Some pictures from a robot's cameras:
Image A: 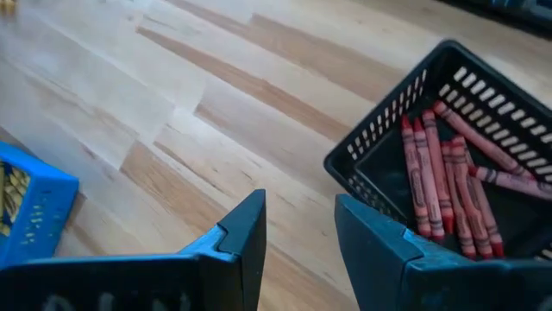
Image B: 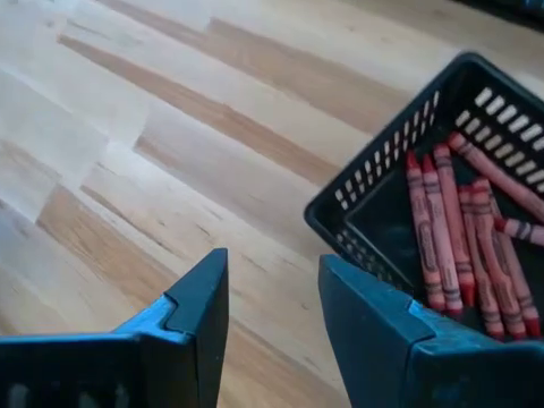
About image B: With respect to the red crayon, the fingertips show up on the left side of the frame.
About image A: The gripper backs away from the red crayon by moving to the left.
